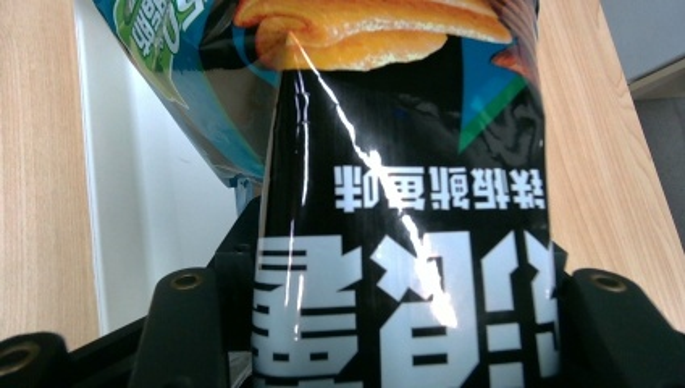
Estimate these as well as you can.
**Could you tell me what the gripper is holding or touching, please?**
A black snack bag

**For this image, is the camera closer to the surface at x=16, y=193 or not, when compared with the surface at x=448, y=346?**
No.

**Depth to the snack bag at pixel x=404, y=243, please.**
About 6.0cm.

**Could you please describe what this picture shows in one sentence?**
A black gripper is at a shiny black snack bag with white Chinese characters that appear upside down, with another colourful bag and a white tray behind it on a light wooden surface.

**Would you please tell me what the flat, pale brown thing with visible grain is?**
A wooden tabletop

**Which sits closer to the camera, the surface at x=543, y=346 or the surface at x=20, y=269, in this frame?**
The surface at x=543, y=346.

